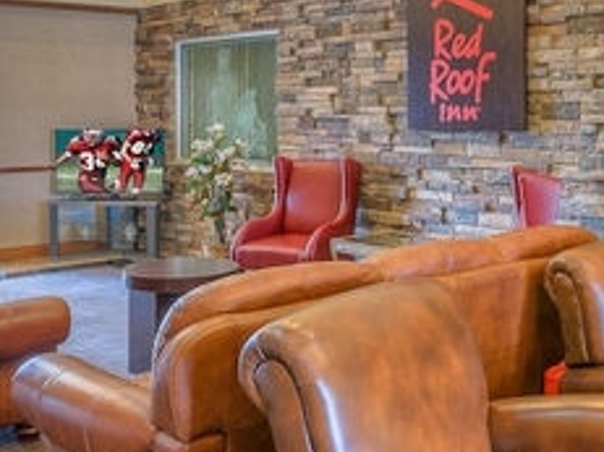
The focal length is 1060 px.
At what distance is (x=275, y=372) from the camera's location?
78.4 inches

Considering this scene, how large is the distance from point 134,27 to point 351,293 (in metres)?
7.34

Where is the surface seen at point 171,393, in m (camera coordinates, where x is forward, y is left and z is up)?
(2.38, 0.29, -0.37)

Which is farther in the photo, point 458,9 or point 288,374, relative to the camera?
point 458,9

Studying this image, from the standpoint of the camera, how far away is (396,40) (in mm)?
6430

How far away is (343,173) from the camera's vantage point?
6667 mm

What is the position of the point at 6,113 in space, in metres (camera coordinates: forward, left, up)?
(8.63, 2.32, 0.89)

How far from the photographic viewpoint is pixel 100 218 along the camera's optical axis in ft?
30.1

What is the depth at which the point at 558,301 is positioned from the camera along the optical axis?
9.16ft

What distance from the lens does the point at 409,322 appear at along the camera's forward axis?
2227mm

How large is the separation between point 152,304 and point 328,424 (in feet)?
9.74

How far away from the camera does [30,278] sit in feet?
26.1

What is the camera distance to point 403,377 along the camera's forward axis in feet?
6.93

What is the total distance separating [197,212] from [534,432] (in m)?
6.27

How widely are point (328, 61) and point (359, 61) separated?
0.35 m

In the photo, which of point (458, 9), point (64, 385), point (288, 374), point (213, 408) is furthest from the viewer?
point (458, 9)

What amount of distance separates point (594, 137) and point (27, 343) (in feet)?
9.49

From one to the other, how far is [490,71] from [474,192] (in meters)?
0.70

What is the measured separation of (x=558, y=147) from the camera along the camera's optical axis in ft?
17.7

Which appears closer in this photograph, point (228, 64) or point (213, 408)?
point (213, 408)

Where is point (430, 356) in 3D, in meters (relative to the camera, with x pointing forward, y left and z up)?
(2.22, -0.27, -0.28)

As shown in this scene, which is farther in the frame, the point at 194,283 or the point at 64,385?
the point at 194,283

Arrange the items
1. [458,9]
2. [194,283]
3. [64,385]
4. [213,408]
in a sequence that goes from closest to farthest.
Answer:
[213,408] → [64,385] → [194,283] → [458,9]
